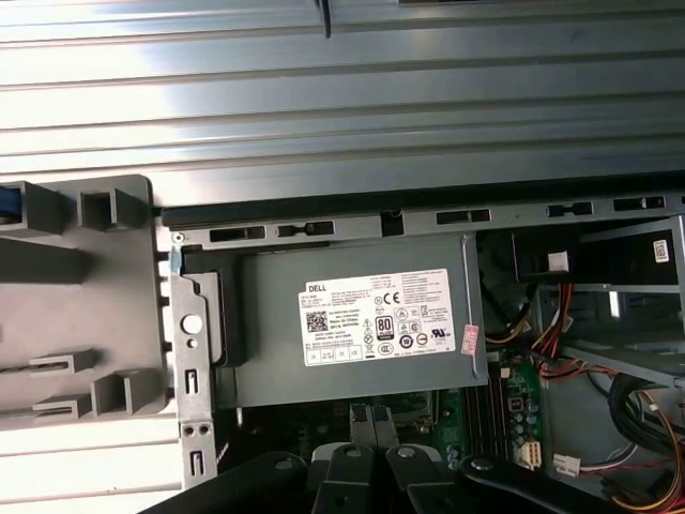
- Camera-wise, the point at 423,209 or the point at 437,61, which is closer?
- the point at 423,209
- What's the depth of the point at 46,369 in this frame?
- approximately 0.337 metres
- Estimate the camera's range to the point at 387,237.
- approximately 0.211 metres
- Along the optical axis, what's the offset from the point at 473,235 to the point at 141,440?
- approximately 0.145 metres
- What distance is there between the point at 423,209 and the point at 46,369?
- approximately 0.326 metres
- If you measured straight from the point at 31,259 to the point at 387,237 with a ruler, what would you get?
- approximately 0.259 metres
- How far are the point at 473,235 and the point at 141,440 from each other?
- approximately 0.328 metres
